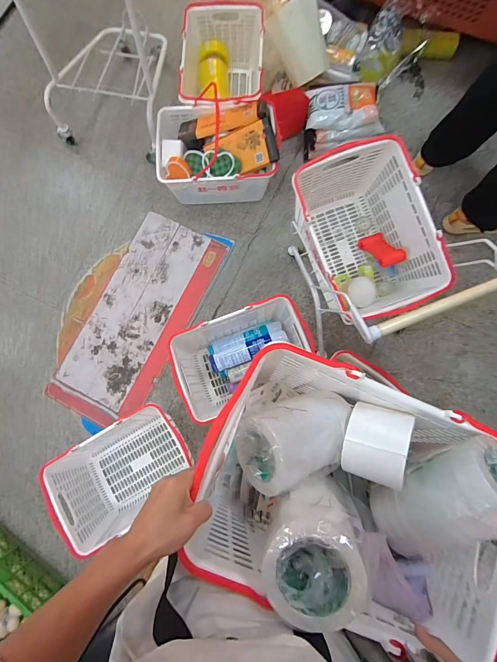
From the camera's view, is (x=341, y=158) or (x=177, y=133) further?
(x=177, y=133)

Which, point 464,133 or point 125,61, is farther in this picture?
point 125,61

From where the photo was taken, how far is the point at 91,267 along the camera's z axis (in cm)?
137.2

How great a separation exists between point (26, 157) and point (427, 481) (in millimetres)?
1812

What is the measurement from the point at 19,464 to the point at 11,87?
1601 millimetres

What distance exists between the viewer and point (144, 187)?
1412mm

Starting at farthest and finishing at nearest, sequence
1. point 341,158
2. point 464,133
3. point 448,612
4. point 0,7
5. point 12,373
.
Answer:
point 0,7 → point 12,373 → point 464,133 → point 341,158 → point 448,612

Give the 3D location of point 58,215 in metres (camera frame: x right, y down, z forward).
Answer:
(-0.816, -0.495, 1.395)

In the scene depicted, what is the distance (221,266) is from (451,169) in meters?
0.974

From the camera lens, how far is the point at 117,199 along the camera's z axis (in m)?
1.410

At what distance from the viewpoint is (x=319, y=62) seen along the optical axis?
126.3cm

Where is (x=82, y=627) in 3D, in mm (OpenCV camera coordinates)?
(-154, 273, 301)

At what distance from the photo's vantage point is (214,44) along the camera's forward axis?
1334 mm

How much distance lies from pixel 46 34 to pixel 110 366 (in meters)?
1.425

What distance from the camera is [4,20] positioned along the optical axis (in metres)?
1.460

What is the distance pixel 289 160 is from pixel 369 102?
34.3 cm

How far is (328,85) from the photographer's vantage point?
4.346 feet

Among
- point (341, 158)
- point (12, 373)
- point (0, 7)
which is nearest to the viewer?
point (341, 158)

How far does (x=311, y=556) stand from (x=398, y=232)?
0.897 metres

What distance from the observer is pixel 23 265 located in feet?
4.484

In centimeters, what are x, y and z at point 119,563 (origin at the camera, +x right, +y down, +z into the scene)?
(-13.3, 23.8, 33.6)

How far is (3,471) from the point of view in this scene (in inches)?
48.32

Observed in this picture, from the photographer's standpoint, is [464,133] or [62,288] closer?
[464,133]
